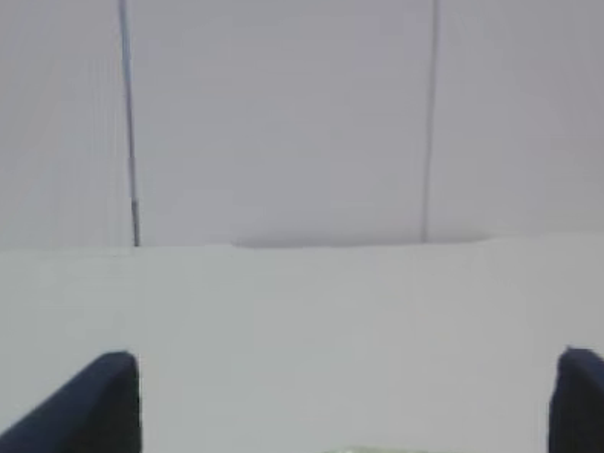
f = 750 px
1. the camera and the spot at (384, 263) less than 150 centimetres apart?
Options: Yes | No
Yes
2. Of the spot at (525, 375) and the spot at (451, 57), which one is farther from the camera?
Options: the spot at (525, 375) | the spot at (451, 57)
the spot at (451, 57)
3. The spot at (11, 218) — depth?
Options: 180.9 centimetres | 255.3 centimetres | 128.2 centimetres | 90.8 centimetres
90.8 centimetres
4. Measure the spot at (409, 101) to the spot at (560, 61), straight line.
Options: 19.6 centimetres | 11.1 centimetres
19.6 centimetres
